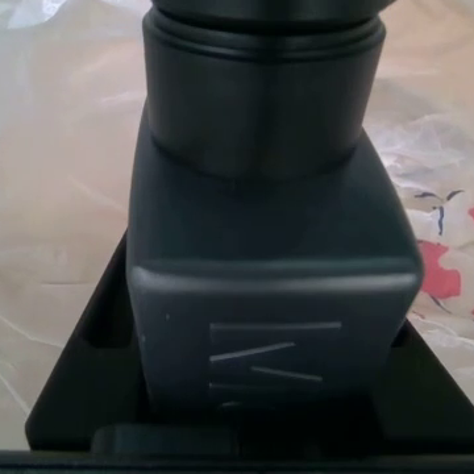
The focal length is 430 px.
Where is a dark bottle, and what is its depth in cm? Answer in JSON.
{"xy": [275, 261], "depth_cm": 5.3}
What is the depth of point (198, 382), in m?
0.07
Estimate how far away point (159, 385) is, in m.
0.07
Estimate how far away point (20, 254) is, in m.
0.15
